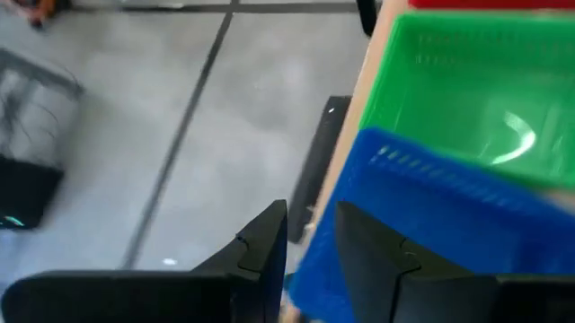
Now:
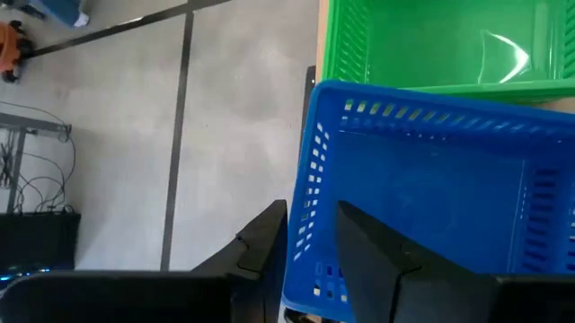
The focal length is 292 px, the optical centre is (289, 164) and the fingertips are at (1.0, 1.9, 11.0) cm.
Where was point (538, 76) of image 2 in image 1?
[539, 164]
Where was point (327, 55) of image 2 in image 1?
[370, 100]
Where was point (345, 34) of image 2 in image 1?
[388, 86]
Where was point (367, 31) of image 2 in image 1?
[405, 87]
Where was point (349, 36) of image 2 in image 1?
[391, 88]
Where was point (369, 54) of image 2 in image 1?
[403, 106]
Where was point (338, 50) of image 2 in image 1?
[380, 99]
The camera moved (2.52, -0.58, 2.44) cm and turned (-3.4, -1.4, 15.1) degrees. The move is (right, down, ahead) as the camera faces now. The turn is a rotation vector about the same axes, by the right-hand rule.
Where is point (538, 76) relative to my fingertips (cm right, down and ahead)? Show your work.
In image 1: (539, 164)
Lens distortion: small
With the camera's turn undone = (539, 164) rotated by (3.4, 1.4, -15.1) degrees = (543, 79)
Disparity in x = 543 - 538 = 5 px, too small to triangulate
Estimated depth ~ 20.3 cm
Right of the camera ~ 17.6 cm
Down from the camera ~ -6.2 cm
From the fingertips = (right, down, depth) - fingertips = (17.6, -6.2, 20.3) - (1.0, 1.9, 11.0) = (16.6, -8.1, 9.3) cm
Would closing now pinch that exact spot? no
